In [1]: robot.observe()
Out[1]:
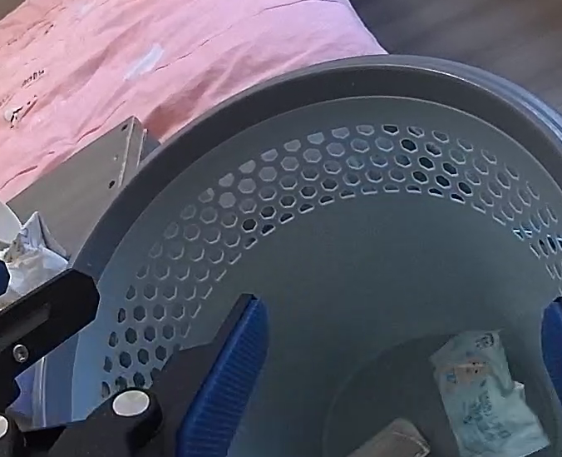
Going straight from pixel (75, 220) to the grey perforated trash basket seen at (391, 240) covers 23.0cm.
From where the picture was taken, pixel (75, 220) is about 36.2cm away.
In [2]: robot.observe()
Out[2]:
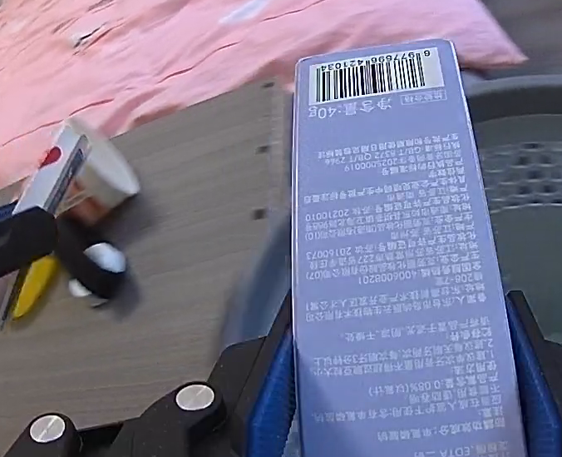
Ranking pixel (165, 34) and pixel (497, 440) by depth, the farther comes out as pixel (165, 34).
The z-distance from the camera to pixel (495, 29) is 51.3cm.
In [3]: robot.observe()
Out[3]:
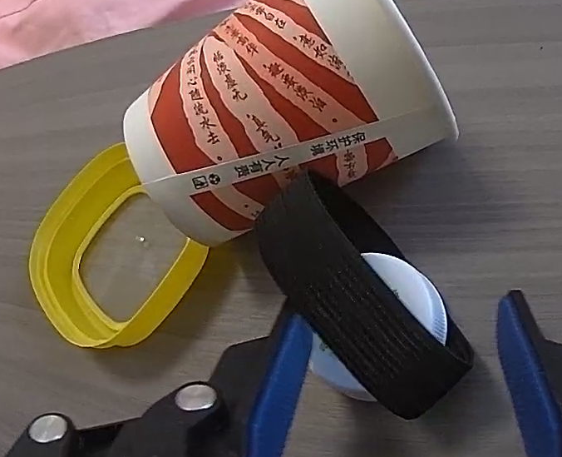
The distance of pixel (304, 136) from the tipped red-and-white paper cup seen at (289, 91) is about 1.2cm.
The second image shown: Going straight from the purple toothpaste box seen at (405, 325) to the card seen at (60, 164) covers 14.8cm.
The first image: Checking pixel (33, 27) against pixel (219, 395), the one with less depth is pixel (219, 395).
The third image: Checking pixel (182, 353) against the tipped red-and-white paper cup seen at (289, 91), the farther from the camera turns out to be pixel (182, 353).
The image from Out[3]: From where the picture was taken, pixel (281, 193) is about 12.7cm away.
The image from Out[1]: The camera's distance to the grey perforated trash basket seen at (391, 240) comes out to 32.1cm.
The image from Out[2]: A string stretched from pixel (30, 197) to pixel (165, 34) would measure 65.9cm.
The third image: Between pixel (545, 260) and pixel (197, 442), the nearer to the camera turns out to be pixel (197, 442).
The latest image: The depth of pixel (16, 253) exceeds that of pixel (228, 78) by 9.8cm.
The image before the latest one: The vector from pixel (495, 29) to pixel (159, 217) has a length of 42.9cm.
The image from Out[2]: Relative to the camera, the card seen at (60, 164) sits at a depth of 18.6cm.
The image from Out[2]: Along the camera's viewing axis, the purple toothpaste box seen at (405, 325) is 9.7cm out.
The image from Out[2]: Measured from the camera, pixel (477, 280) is 9.6cm away.
